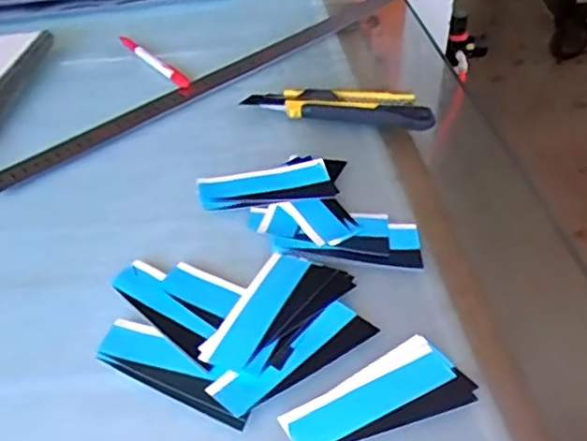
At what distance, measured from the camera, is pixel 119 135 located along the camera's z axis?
56.1cm

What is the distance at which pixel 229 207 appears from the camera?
1.565 ft

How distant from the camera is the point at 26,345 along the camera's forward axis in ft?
1.30

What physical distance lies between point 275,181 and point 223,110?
0.12 metres

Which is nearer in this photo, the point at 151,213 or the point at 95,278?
the point at 95,278

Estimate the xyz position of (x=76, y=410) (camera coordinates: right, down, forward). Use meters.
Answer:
(-0.123, 0.108, 0.362)

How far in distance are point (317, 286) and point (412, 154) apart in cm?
17.5

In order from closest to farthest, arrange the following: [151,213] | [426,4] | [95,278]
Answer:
[95,278], [151,213], [426,4]

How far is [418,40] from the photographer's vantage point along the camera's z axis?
111.6 cm

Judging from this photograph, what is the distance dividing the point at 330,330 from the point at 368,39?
77.5 centimetres

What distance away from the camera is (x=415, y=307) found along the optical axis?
0.40 metres

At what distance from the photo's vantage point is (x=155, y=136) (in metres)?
0.55

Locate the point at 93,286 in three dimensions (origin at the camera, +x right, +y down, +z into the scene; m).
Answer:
(-0.136, 0.044, 0.433)

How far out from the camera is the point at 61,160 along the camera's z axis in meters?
0.54

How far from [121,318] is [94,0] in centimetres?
52.1

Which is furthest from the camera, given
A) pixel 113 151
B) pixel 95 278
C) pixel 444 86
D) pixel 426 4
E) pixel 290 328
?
pixel 444 86

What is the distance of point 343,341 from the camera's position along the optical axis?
1.253ft

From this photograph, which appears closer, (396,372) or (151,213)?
(396,372)

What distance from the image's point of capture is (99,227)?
0.48 meters

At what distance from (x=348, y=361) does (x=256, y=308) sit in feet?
0.22

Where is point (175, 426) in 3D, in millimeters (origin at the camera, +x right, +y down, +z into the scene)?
(-64, 113, 348)

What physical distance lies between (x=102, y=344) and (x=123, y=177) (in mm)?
171

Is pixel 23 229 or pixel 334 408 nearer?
pixel 334 408
